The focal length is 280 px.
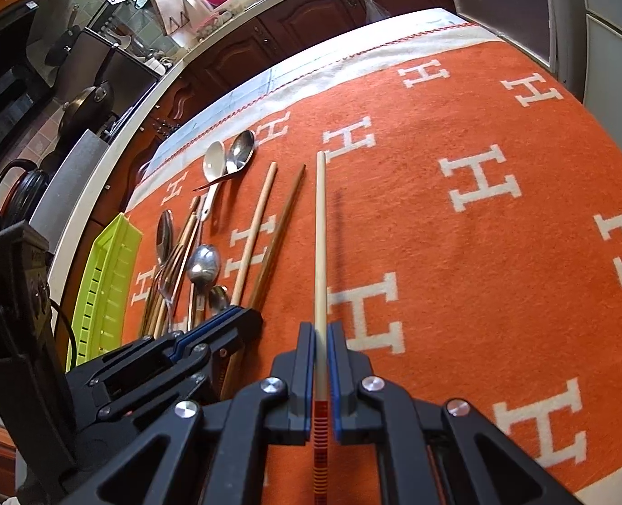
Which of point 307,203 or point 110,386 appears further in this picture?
point 307,203

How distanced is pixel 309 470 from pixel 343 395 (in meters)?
0.087

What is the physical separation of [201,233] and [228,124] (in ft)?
0.642

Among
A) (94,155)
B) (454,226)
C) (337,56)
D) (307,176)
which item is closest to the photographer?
(454,226)

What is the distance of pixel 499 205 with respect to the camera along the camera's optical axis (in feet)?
0.428

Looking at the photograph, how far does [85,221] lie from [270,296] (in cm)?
51.9

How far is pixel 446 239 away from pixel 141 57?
1425 mm

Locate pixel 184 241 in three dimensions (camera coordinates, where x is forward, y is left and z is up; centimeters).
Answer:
(26.6, 13.1, 1.2)

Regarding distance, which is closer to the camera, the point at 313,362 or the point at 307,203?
the point at 313,362

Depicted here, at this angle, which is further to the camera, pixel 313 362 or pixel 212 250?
pixel 212 250

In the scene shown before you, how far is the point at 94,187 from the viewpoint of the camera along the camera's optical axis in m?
0.463

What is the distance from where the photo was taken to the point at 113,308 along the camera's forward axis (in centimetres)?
27.3

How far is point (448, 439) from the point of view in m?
0.056

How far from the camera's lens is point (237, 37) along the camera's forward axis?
2.631 ft

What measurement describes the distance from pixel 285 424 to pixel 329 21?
1.155 metres

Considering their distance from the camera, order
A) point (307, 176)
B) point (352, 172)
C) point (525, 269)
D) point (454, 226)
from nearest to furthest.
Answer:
point (525, 269), point (454, 226), point (352, 172), point (307, 176)

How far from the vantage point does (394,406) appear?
0.067 metres

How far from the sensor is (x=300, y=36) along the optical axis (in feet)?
2.696

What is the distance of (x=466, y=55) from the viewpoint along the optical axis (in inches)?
7.83

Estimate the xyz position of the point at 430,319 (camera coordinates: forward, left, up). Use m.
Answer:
(0.126, -0.059, -0.033)

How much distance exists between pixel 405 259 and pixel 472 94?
160mm

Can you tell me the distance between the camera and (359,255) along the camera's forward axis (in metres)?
0.163

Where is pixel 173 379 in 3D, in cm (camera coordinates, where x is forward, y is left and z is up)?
(10.6, 6.3, -5.7)
